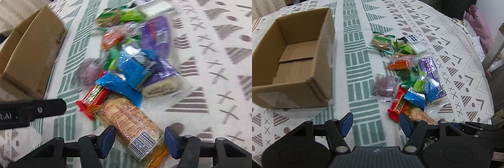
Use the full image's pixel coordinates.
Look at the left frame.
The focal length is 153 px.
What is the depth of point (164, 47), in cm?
17.4
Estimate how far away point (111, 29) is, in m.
0.204
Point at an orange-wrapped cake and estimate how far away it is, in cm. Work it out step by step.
Location: (129, 121)
Edge pixels: (120, 143), (147, 116)
Size in pixels = √((147 - 120)² + (143 - 116)²) = 38 px
Physical size ≈ 3.6 cm
Distance = focal length · physical size / size in pixels = 153 · 3.6 / 38 = 14.5 cm
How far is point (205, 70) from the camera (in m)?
0.170
